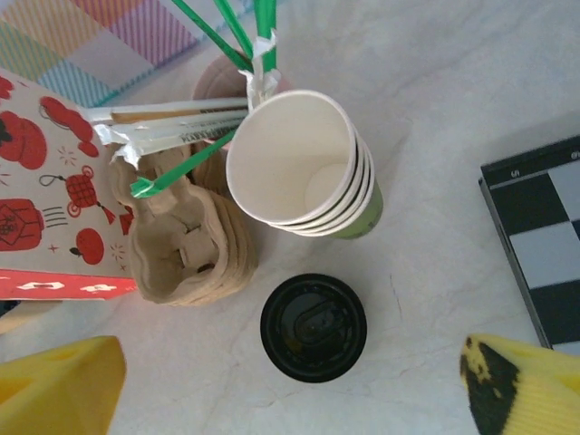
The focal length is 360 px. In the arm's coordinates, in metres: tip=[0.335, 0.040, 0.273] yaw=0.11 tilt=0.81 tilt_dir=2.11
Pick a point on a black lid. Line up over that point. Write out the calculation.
Black lid: at (313, 326)
Going straight down, the gripper lands at: (408, 324)
Gap right in the picture ≈ -0.080 m
Gap up in the picture ≈ -0.001 m
Picture right, in the arm's axes = (cos(yaw), sin(yaw)) = (cos(0.11), sin(0.11)) = (0.994, 0.110)
Picture up, in the arm's axes = (-sin(yaw), cos(yaw)) = (-0.110, 0.994)
Move = gap right × picture right + gap up × picture up = -0.080 × (0.994, 0.110) + (-0.001) × (-0.110, 0.994) = (-0.079, -0.010) m
Target = tip + move = (0.335, 0.040) + (-0.079, -0.010) = (0.256, 0.030) m
Length of the move = √((-0.079)² + (-0.010)²) = 0.080 m
Lined up before moving (within 0.02 m)? 0.080 ≥ 0.02, so no
